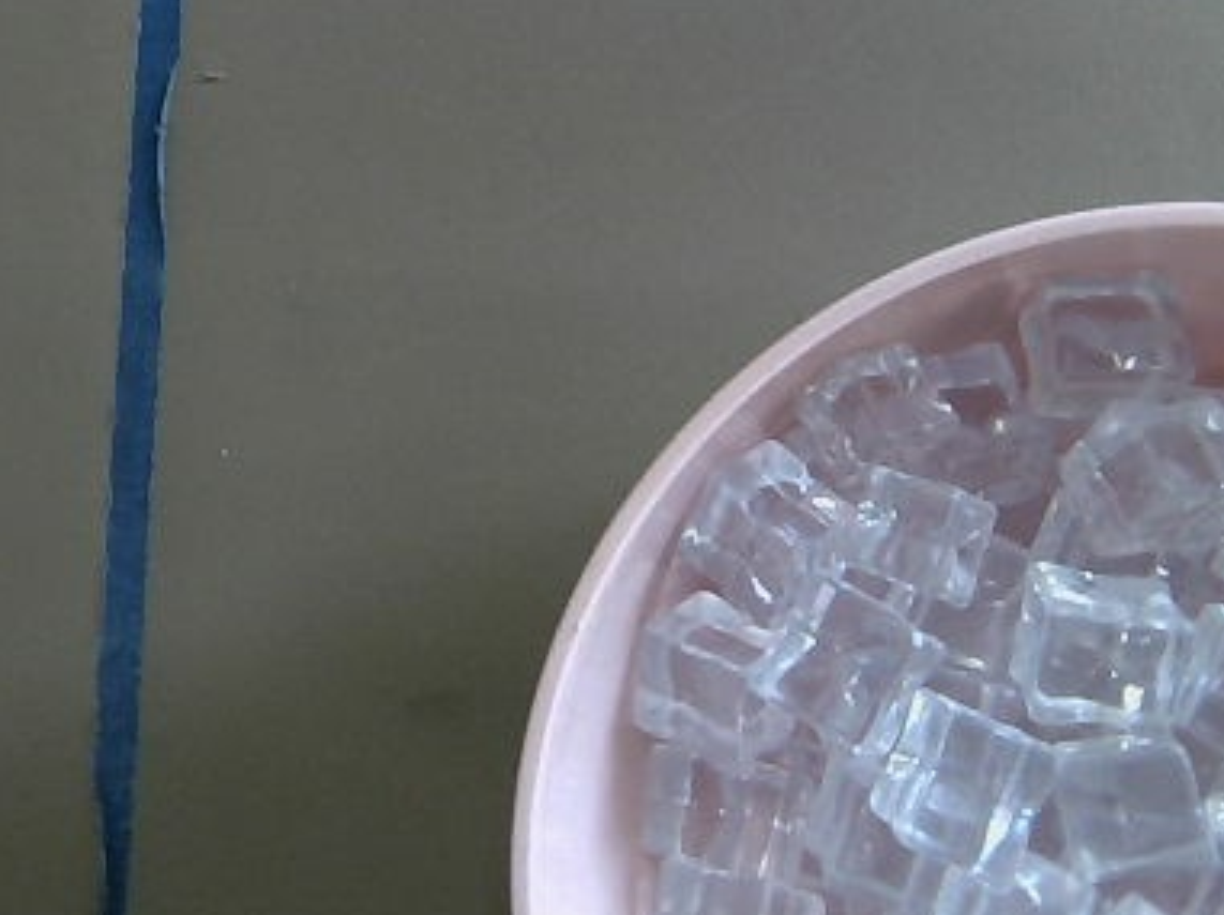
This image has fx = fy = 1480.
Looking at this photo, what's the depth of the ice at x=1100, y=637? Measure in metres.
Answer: around 0.257 m
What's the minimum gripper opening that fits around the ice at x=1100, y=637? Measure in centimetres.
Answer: around 2.7 cm
